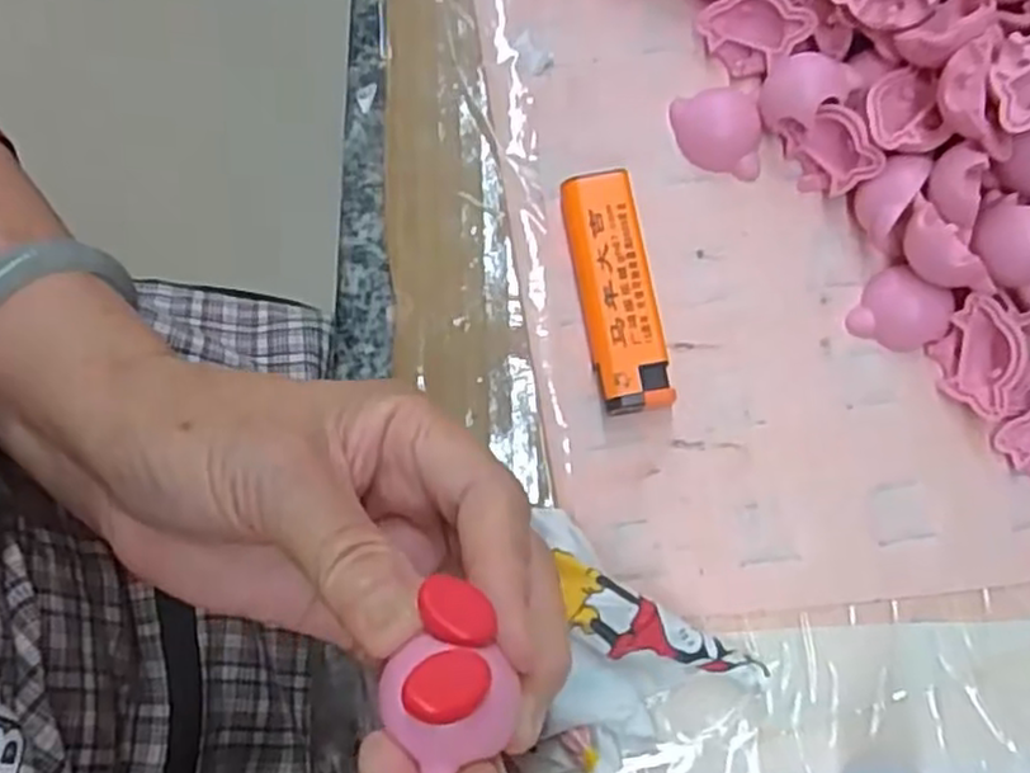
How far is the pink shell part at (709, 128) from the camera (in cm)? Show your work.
Edges: (670, 127), (762, 127)
Real size ≈ 3.2 cm
Apparent size = 762 − 670 = 92 px
Focal length ≈ 880 px
Distance = focal length × real size ÷ apparent size = 880 × 3.2 ÷ 92 = 30.6 cm
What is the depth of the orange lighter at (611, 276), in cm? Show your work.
Edges: (590, 172), (638, 411)
Real size ≈ 8.0 cm
Apparent size = √((638 − 590)² + (411 − 172)²) = 244 px
Distance = focal length × real size ÷ apparent size = 880 × 8.0 ÷ 244 = 28.9 cm
